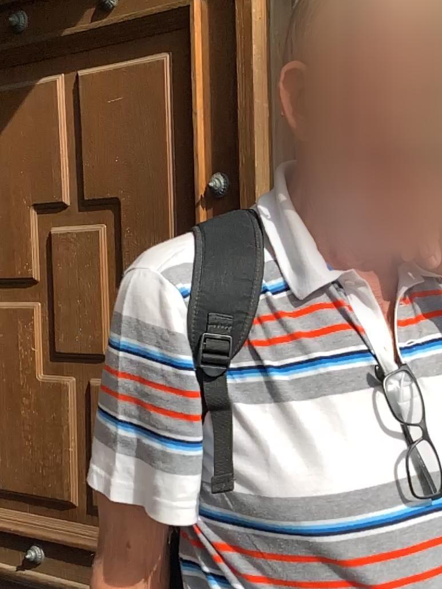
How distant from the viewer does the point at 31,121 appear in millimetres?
2743

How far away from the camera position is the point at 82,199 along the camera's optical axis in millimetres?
2619

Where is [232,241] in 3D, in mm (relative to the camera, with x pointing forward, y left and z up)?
(905, -12, 52)

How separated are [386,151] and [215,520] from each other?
390 mm

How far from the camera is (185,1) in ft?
7.69

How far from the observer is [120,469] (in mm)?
957

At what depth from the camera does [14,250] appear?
2.82 meters

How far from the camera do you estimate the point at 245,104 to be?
2124mm

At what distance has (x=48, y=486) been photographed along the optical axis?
277 cm

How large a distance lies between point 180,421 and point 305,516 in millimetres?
144

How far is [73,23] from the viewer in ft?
8.53

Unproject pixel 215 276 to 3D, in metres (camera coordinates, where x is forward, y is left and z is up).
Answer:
(0.88, 0.01, 0.02)

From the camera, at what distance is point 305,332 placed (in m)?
0.89

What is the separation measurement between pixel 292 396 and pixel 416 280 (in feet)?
0.56

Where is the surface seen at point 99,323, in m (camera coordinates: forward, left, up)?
(2.58, 0.34, -0.08)
